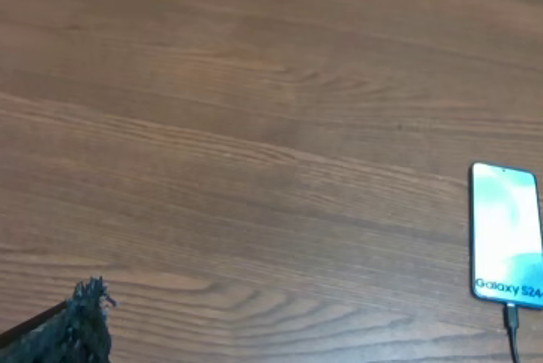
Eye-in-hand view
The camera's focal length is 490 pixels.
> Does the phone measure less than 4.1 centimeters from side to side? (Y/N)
N
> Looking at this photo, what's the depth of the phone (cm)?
48.7
